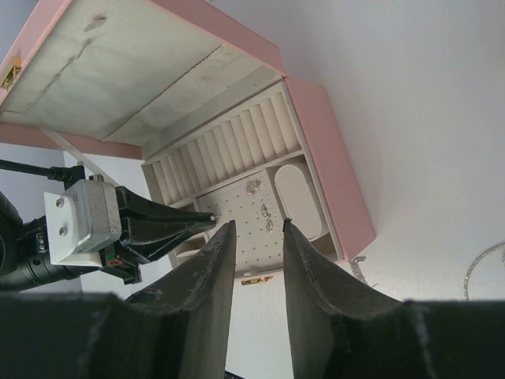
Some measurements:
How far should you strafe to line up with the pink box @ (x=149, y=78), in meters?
I'd say 0.097 m left.
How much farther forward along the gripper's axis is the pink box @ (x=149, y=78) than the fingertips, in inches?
Estimated 7.1 in.
